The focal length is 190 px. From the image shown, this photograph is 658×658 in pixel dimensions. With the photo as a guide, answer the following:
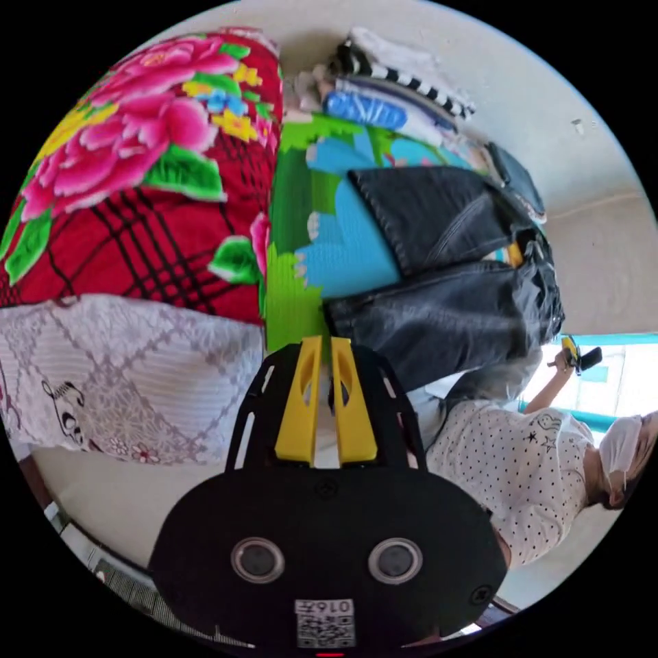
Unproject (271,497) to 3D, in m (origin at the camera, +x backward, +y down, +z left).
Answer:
(-0.042, 0.046, 0.018)

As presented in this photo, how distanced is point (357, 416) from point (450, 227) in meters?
0.584

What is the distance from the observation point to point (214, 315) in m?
0.178

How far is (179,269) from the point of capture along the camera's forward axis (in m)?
0.143

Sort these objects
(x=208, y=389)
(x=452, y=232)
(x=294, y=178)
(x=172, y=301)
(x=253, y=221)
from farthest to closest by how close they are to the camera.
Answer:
(x=452, y=232)
(x=294, y=178)
(x=253, y=221)
(x=208, y=389)
(x=172, y=301)

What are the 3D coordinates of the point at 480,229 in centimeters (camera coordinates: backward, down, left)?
(-47.0, -34.9, -49.1)

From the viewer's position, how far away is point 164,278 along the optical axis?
0.133m

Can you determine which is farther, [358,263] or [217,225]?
[358,263]

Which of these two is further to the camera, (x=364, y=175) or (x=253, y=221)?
(x=364, y=175)

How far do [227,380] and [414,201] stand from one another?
0.543m

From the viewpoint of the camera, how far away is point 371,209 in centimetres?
36.6

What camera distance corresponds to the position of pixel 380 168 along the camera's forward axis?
372 mm

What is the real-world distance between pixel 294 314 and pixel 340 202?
0.253 metres

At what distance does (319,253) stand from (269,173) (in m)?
0.175

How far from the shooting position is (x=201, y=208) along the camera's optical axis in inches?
5.89

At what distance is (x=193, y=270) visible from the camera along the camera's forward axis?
15.5 centimetres

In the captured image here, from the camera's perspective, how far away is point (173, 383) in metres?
0.144

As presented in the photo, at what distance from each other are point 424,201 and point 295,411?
1.866 ft

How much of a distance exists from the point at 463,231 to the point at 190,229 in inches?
25.25

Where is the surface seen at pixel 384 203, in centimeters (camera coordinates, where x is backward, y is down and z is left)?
(-36.6, -29.5, -11.6)

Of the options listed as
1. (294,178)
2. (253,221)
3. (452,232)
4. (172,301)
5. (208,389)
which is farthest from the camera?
(452,232)

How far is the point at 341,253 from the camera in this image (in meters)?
0.347

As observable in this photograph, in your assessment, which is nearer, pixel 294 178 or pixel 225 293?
pixel 225 293
